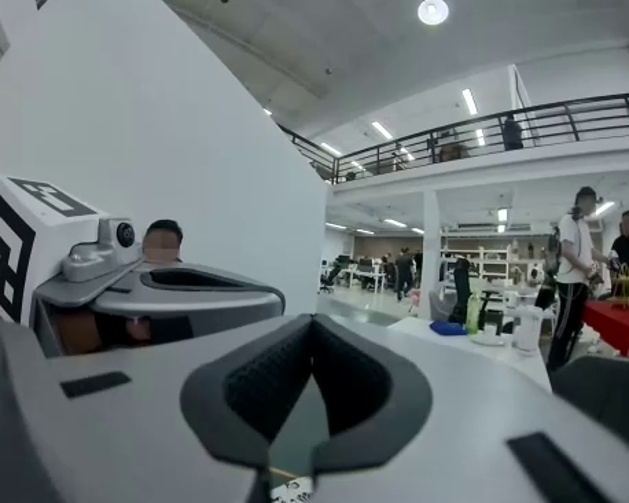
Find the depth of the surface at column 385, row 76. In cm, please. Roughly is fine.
366 cm

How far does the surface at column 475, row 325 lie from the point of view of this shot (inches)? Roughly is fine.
34 in

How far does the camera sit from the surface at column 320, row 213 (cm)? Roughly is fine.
274 cm

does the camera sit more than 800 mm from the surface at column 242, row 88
Yep

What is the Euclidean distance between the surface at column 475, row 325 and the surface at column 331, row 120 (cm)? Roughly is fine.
607 cm

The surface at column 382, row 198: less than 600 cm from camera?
Yep

